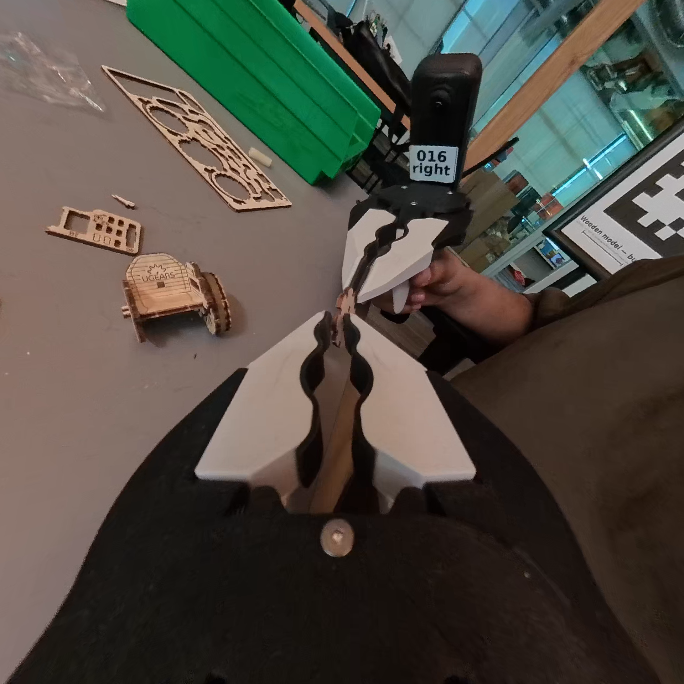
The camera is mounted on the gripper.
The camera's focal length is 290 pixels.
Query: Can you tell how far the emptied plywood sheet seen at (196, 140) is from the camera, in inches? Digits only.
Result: 10.9
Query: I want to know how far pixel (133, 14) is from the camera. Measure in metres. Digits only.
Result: 0.319
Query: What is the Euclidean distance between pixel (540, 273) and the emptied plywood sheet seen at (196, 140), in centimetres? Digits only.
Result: 502.9
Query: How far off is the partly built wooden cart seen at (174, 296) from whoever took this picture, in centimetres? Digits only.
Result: 15.4
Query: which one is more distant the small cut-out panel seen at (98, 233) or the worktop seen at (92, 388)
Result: small cut-out panel
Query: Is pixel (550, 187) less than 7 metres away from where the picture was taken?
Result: yes
